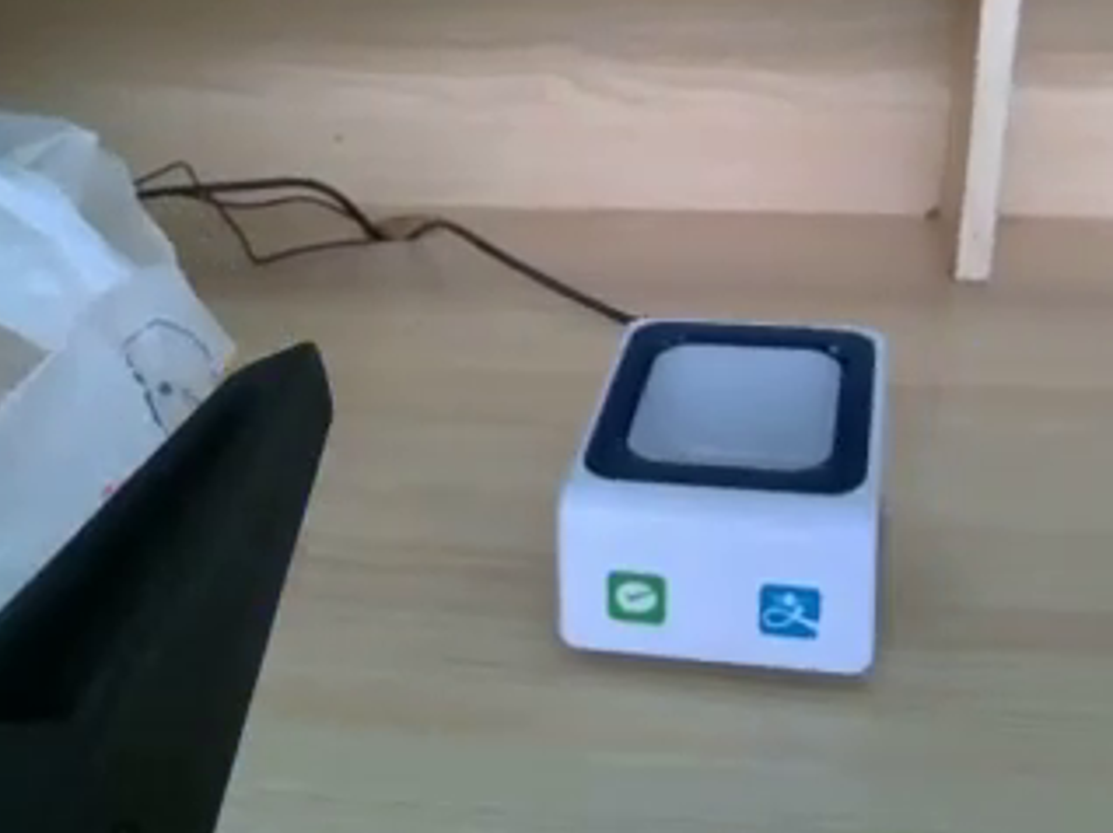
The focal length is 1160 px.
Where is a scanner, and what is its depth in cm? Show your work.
Location: (736, 495)
Endpoints: (566, 487), (880, 502)
Apparent span = sqrt((880 - 566)^2 + (502 - 487)^2) = 314 px
Actual span ≈ 9.0 cm
Depth = focal length * actual span / apparent span = 1160 * 9.0 / 314 = 33.2 cm
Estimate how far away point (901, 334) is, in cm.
55.7
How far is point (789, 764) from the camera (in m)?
0.321
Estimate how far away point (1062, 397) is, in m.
0.501
